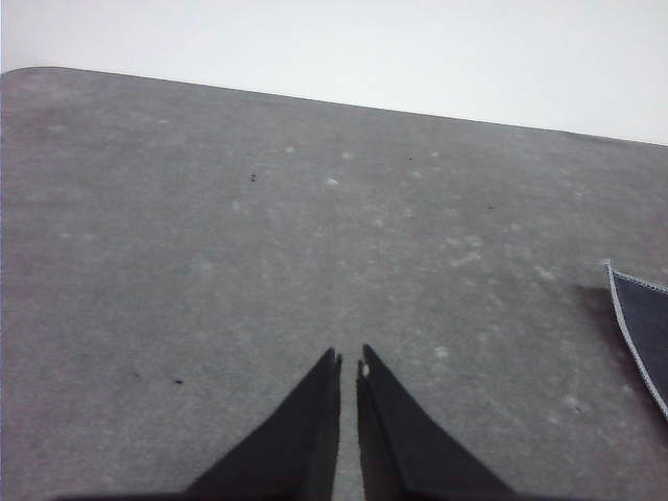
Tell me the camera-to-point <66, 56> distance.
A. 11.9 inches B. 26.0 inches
B
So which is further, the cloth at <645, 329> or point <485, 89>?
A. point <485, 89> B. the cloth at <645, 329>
A
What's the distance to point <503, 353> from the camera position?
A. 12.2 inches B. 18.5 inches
A
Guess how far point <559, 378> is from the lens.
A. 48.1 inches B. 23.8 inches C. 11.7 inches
C
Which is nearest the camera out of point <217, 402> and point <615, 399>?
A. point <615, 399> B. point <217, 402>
B
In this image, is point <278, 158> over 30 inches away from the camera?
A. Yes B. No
B
